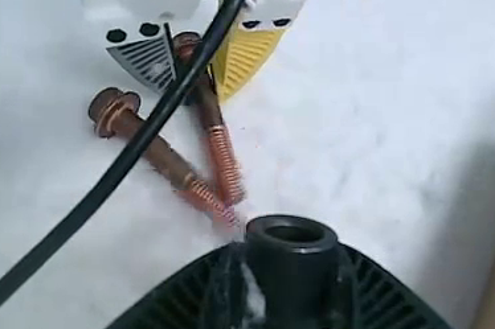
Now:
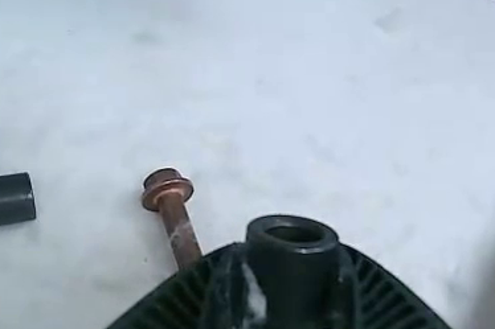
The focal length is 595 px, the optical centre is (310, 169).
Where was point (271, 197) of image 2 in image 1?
[231, 106]
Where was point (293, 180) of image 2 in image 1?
[256, 91]
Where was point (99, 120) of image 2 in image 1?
[43, 36]
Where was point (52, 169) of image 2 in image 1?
out of view
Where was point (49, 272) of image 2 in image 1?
out of view
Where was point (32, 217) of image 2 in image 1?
out of view
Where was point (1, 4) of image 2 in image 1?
out of view
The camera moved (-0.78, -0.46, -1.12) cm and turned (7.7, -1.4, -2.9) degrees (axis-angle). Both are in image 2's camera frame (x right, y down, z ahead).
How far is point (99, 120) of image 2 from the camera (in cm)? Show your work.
Same point in image 1: (43, 36)
Lens distortion: small
Without the rotation = (43, 36) rotated by (-7.7, 1.4, 2.9) degrees = (71, 106)
Parallax in x = 71 - 99 = -28 px
Pixels from centre = 71 - 310 = -239 px
Depth = (focal length * move right - pixels from centre * move ahead) / parallax = (595 * (-0.78) - (-239) * (-1.12)) / (-28) = (-464.1 - 267.68) / (-28) = -731.78 / (-28) = 26.1 cm
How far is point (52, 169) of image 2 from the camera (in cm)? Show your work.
Same point in image 1: out of view, so can't triangulate
Depth ≈ 23.7 cm
